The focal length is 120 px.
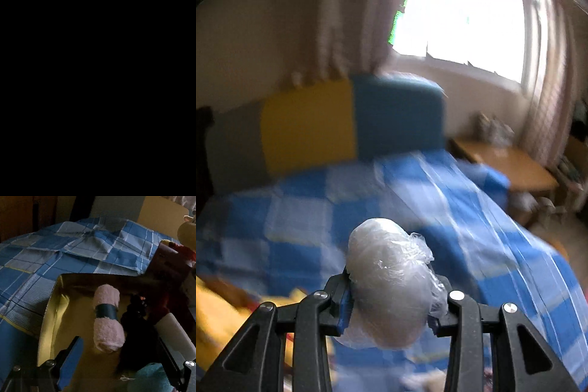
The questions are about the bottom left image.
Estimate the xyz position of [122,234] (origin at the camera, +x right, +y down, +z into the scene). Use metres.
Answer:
(0.107, -0.296, 0.553)

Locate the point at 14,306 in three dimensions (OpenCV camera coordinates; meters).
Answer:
(-0.198, 0.023, 0.242)

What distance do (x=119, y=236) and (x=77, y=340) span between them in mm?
559

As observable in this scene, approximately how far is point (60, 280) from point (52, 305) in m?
0.065

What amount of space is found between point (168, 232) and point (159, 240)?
10.89 inches

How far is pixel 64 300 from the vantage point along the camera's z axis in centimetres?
26.7

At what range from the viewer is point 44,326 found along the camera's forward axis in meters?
0.174

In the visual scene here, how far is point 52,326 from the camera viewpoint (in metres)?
0.211

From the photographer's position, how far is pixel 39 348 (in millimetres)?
139

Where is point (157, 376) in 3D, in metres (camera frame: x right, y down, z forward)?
(0.066, 0.096, 0.108)

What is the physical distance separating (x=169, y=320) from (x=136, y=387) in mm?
127

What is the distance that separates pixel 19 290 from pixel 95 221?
2.049 ft

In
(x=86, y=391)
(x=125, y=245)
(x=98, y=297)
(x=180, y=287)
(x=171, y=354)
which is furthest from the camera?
(x=125, y=245)

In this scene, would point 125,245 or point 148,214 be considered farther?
point 148,214

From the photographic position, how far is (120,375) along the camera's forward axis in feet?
0.543

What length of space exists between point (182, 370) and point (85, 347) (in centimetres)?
16.7

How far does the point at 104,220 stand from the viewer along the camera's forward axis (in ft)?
2.212

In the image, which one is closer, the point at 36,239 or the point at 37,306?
the point at 37,306

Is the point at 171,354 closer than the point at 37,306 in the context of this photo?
Yes

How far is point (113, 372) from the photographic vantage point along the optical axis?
0.170m

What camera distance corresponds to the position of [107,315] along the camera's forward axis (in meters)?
0.201

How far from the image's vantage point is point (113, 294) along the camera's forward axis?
0.229m

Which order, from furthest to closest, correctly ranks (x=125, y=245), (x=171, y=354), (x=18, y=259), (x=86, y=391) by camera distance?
(x=125, y=245) → (x=18, y=259) → (x=86, y=391) → (x=171, y=354)
